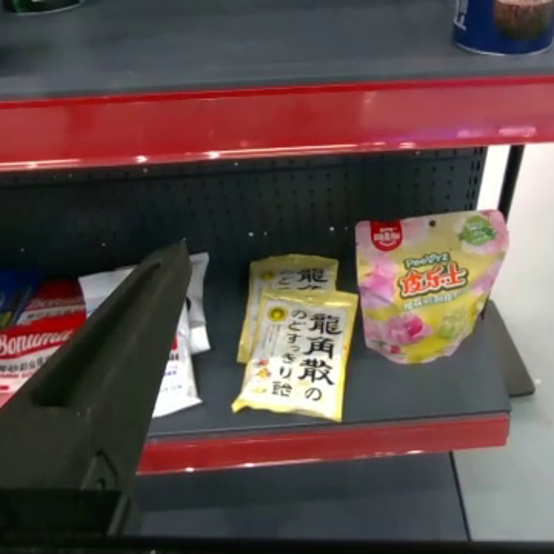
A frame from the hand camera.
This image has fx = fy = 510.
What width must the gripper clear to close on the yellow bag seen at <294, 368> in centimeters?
11.8
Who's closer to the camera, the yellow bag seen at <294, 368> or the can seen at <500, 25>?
can
